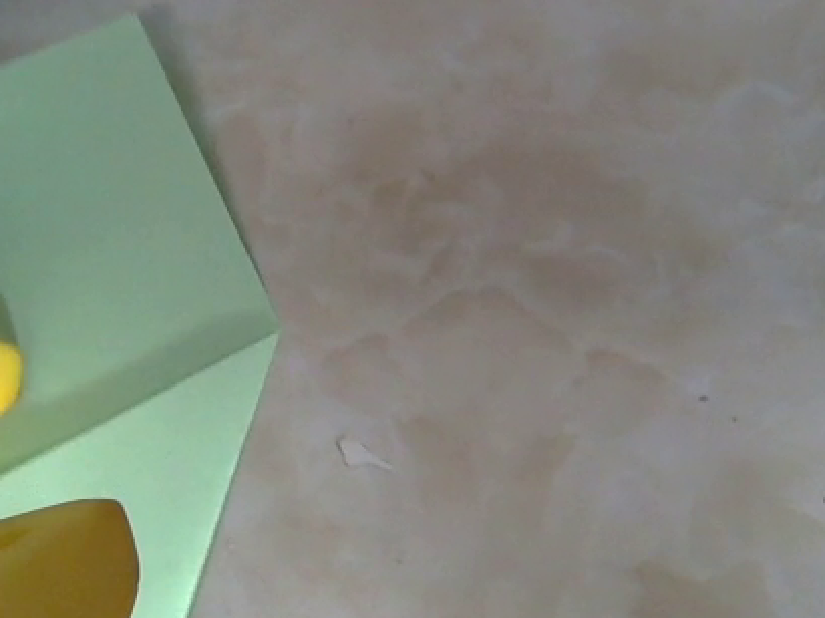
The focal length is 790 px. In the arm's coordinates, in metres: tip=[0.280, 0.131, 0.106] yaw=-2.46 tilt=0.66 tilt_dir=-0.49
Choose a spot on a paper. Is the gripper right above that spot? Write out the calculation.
Paper: at (79, 218)
Spot straight below the gripper: (639, 453)
Gap right in the image ≈ -0.164 m
Gap up in the image ≈ 0.063 m
Image right, in the arm's axes = (cos(yaw), sin(yaw)) = (cos(-2.46), sin(-2.46)) = (-0.777, -0.630)
Image up, in the arm's axes = (-sin(yaw), cos(yaw)) = (0.630, -0.777)
Move = gap right × image right + gap up × image up = -0.164 × (-0.777, -0.630) + 0.063 × (0.630, -0.777) = (0.167, 0.054) m
Goal = tip + move = (0.280, 0.131) + (0.167, 0.054) = (0.447, 0.185) m
Length of the move = √(0.167² + 0.054²) = 0.176 m
Lined up (within 0.02 m)? 0.176 ≥ 0.02, so no
